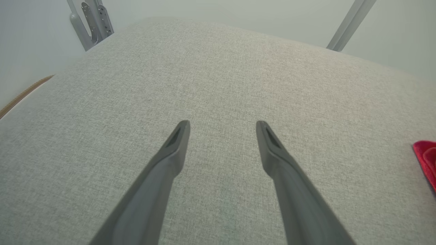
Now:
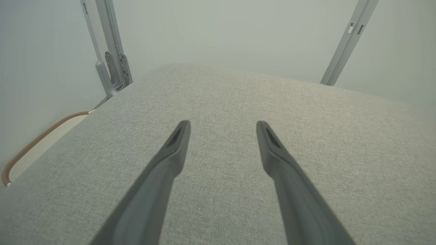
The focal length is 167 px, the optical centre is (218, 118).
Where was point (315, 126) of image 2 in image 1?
[317, 100]
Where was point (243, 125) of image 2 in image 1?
[229, 97]
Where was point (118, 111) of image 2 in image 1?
[78, 75]
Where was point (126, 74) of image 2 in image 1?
[108, 30]
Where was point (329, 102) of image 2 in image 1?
[336, 72]
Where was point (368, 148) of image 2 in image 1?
[375, 130]
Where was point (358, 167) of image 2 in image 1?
[362, 154]
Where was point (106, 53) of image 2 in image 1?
[83, 4]
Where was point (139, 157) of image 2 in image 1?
[96, 135]
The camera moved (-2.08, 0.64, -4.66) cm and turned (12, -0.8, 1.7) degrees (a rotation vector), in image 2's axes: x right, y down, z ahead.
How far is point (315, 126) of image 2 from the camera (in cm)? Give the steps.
Same point in image 1: (317, 100)
Lens distortion: small
Corrected for the turn = (317, 100) rotated by (-12, 0.8, -1.7) degrees = (320, 132)
Shift in y = 132 - 126 = 6 px, too small to triangulate
Depth ≈ 27.0 cm
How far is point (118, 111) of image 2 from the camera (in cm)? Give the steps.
Same point in image 1: (78, 75)
Lens distortion: too large to triangulate
Depth ≈ 27.4 cm
